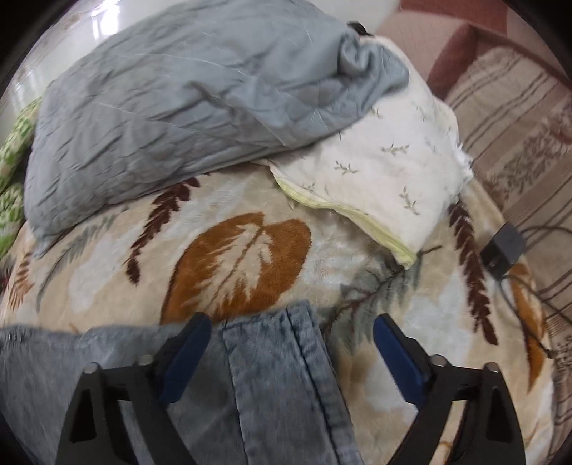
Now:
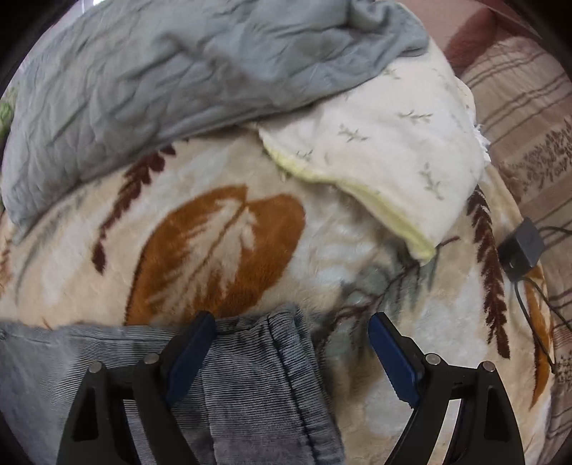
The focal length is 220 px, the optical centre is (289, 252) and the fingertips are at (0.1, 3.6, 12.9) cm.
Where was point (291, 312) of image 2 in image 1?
[304, 304]
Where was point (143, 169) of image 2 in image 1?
[171, 198]
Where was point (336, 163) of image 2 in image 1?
[334, 192]
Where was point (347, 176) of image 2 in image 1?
[343, 203]
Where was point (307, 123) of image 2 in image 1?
[309, 160]
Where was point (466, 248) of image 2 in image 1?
[448, 254]
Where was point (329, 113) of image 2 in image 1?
[326, 151]
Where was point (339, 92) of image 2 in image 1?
[334, 132]
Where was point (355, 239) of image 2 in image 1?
[351, 252]
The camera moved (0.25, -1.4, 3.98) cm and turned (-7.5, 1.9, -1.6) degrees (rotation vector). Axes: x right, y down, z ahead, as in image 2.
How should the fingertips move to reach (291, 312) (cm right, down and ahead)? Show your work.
In image 1: (304, 304)
Lens distortion: small
Corrected for the turn = (304, 304) rotated by (7.5, -1.9, 1.6) degrees = (295, 275)
Shift in y = 275 - 312 = -37 px
Pixels from centre = 275 - 252 = 23 px
Depth = (focal length * move down - pixels from centre * move ahead) / shift = (220 * (-1.4) - 23 * 3.98) / (-37) = (-308 - 91.54) / (-37) = -399.54 / (-37) = 10.8 cm
Right of the camera = (x - centre x) * depth / focal length = (291 - 289) * 10.8 / 220 = 0.1 cm
Down from the camera = (y - centre y) * depth / focal length = (312 - 252) * 10.8 / 220 = 2.9 cm
From the fingertips = (right, down, depth) - fingertips = (0.1, 2.9, 10.8) - (0.1, 3.6, 12.9) = (0.0, -0.7, -2.1) cm
If I closed now, would that point be between the fingertips? maybe
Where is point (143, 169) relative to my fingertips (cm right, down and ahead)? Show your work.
In image 1: (171, 198)
Lens distortion: too large to triangulate
Depth by eye: about 18.3 cm
Right of the camera: about -15.5 cm
Down from the camera: about -8.7 cm
From the fingertips = (right, down, depth) - fingertips = (-15.5, -8.7, 18.3) - (0.1, 3.6, 12.9) = (-15.6, -12.3, 5.4) cm
If I closed now, would that point be between the fingertips? no
